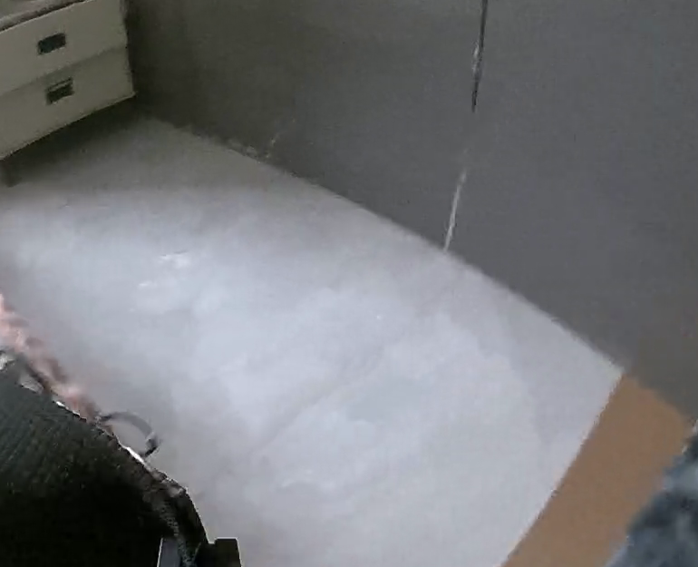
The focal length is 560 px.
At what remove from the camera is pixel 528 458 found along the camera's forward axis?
2.372 feet

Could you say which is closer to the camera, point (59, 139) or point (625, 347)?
point (625, 347)

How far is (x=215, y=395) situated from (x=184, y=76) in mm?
832

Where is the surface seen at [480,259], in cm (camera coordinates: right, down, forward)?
(23.0, -4.8, 99.4)

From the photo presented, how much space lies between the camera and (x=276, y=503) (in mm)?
645

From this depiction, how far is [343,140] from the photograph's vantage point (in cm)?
107.2

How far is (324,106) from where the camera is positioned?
1.055 metres

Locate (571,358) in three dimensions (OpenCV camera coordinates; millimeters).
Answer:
(359, 99, 876)

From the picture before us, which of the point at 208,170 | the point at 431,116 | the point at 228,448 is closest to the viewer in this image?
the point at 228,448

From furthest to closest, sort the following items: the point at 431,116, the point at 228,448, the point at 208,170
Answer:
the point at 208,170 → the point at 431,116 → the point at 228,448

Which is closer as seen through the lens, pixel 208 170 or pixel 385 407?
pixel 385 407

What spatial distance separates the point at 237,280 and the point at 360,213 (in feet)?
0.980

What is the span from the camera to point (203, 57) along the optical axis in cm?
118.8

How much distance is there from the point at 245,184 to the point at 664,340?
84.0 cm

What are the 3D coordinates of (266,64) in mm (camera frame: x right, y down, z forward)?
(-138, -438, 1090)

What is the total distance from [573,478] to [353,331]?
386 millimetres

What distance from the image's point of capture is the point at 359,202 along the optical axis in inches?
44.48

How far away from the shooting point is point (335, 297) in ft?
3.068

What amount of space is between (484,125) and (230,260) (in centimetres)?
48.4

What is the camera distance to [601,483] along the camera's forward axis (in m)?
0.697

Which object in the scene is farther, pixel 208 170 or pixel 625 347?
pixel 208 170

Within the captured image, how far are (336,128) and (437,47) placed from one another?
28.9cm

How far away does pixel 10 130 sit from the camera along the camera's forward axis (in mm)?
1178
